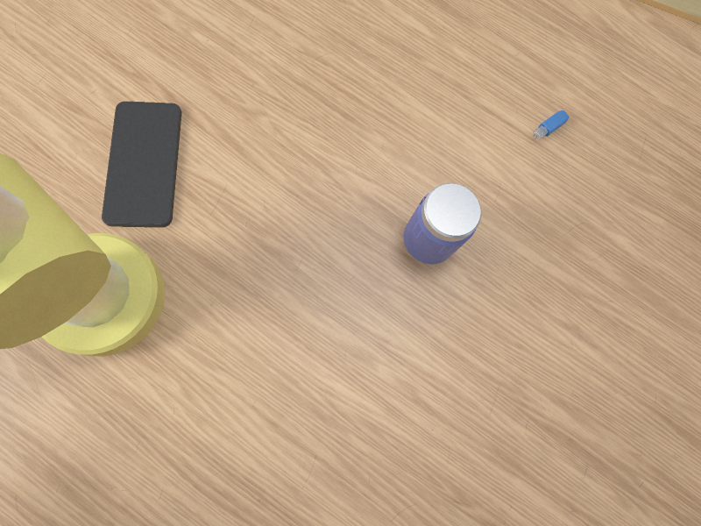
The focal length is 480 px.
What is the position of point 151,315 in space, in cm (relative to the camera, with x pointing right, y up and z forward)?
(-19.9, -5.2, 48.2)

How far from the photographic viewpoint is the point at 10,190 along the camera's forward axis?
12.48 inches

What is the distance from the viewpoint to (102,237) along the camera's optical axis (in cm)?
49.2

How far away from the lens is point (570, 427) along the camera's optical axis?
0.520 metres

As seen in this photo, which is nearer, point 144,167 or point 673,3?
point 144,167

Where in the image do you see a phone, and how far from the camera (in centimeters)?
(142, 165), 54.3 centimeters

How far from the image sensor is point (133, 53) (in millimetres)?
587

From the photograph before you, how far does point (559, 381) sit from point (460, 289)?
14.6 cm

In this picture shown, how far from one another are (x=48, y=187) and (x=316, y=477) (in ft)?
1.401

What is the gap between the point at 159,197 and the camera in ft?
1.757

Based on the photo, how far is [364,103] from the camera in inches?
23.57

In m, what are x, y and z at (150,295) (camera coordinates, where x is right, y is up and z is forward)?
(-0.199, -0.033, 0.481)

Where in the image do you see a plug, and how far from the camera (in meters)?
(551, 124), 0.599 meters

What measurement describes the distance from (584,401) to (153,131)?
56.9 cm

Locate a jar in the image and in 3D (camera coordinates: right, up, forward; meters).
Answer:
[442,223], at (0.088, 0.038, 0.462)

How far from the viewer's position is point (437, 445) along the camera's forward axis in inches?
19.81

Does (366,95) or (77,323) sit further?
(366,95)

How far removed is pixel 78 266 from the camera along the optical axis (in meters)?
0.327

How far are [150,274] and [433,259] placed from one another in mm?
295
